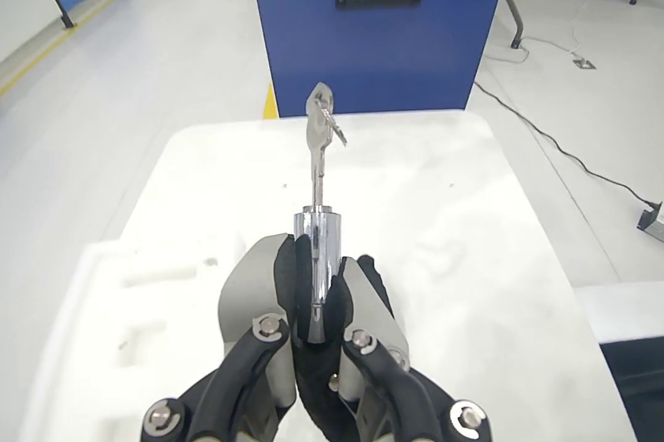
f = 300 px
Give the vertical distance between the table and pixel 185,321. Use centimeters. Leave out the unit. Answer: 2.8
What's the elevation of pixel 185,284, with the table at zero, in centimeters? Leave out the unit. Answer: 2.9
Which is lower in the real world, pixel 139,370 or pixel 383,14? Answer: pixel 139,370
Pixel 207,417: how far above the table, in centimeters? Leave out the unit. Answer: 24.2
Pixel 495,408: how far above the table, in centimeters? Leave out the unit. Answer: 0.0
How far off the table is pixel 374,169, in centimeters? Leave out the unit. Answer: 0.0
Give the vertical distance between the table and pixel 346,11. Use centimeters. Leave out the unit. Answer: 15.1
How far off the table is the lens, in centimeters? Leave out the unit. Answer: 31.3
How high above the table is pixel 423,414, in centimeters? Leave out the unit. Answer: 23.7
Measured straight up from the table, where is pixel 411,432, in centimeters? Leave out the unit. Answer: 24.0
